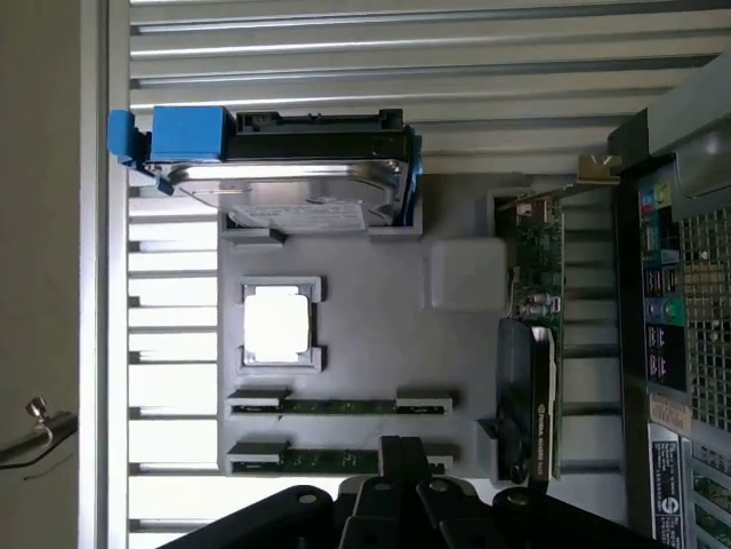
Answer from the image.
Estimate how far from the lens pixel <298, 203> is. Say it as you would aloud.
Eight inches

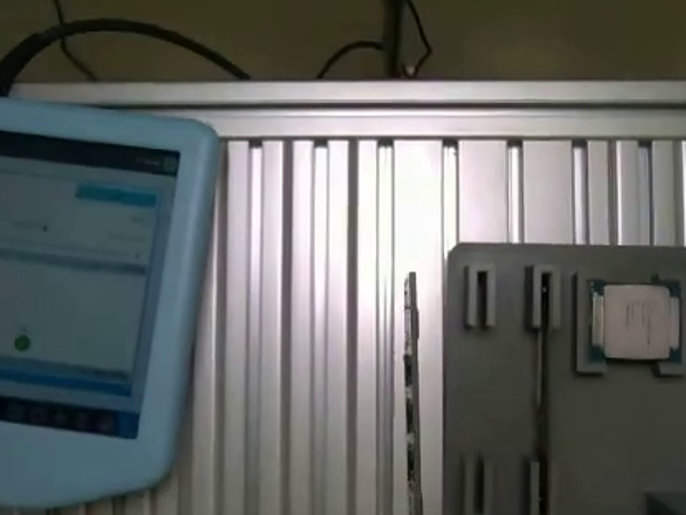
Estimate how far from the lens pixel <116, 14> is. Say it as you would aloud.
Fifty-two inches

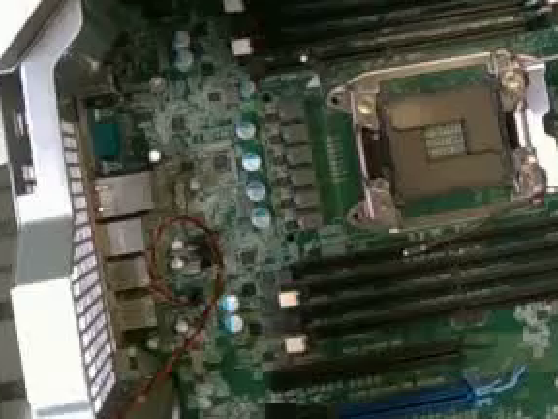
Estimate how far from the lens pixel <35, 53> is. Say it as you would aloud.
Nine inches

